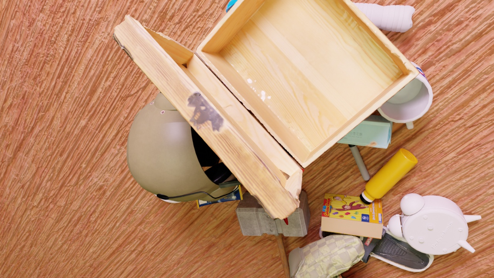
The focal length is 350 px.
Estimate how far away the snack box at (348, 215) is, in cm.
79.8
